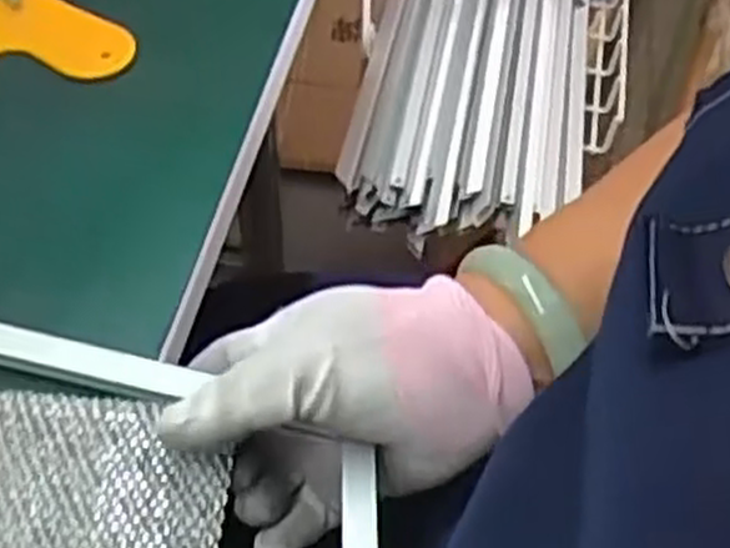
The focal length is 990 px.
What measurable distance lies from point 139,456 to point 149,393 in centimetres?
2.3

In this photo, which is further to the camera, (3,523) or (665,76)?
(665,76)

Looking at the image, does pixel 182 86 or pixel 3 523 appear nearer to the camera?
pixel 3 523

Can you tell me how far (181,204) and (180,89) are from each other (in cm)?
5.9

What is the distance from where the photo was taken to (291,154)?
1515 mm

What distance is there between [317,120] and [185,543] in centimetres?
123.4

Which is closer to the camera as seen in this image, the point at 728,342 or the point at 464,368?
the point at 728,342

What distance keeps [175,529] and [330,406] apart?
6.7 centimetres

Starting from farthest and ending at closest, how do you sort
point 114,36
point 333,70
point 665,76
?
point 333,70 > point 665,76 > point 114,36

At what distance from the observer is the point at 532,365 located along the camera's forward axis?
33.2 centimetres

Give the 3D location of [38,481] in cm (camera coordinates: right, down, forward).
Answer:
(-11.0, 7.0, 34.2)

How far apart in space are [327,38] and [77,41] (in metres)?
1.070

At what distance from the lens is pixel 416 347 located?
1.067 feet

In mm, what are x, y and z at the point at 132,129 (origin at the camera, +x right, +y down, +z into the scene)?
(-111, -69, 483)

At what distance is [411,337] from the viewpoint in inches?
12.85

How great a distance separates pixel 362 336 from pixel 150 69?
21.9 centimetres

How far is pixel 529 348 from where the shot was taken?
0.331m

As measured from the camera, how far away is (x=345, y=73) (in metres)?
1.542

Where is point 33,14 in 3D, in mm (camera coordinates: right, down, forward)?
(-160, -126, 490)

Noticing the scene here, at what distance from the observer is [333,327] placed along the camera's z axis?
332 millimetres

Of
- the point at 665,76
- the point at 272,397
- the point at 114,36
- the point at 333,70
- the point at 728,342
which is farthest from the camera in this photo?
the point at 333,70

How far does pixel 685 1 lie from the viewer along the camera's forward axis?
101.2cm

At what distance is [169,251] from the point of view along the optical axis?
0.521 m
